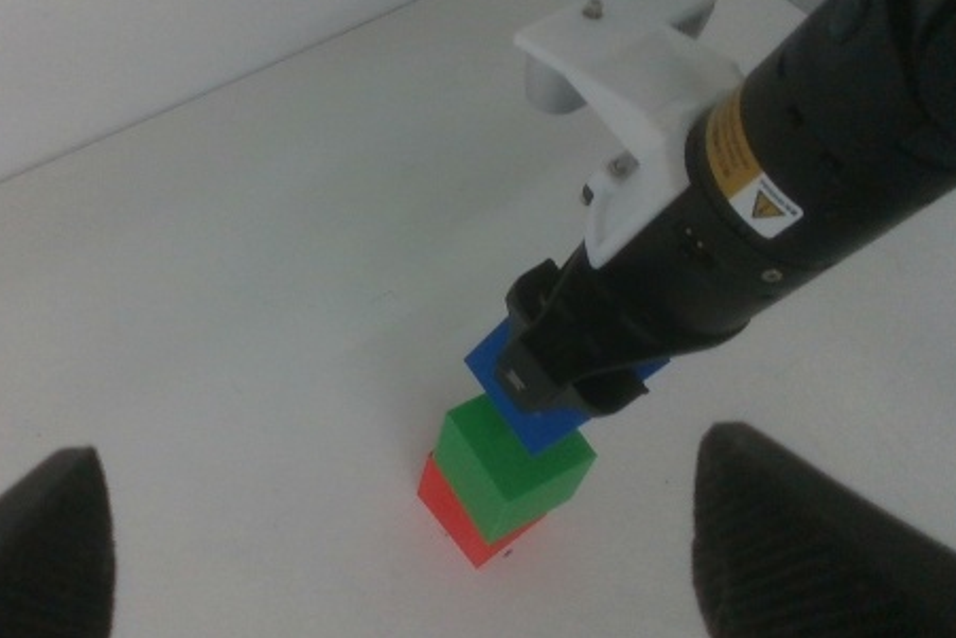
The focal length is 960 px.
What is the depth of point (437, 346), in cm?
58.1
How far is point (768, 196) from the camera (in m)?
0.25
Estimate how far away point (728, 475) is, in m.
0.11
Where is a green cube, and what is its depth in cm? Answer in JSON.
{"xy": [511, 484], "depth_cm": 41.4}
